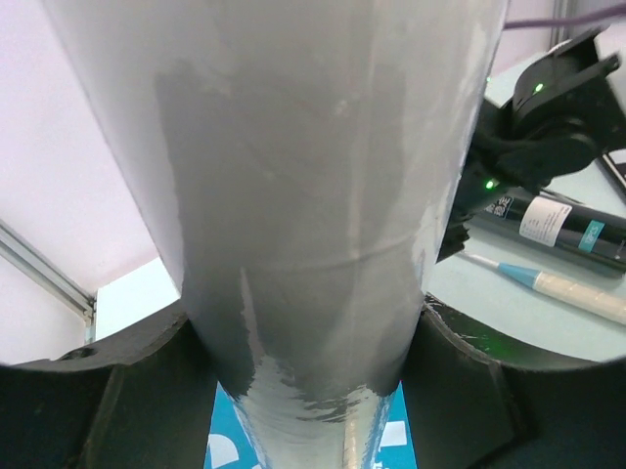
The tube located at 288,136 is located 10cm from the end effector's fingertips.
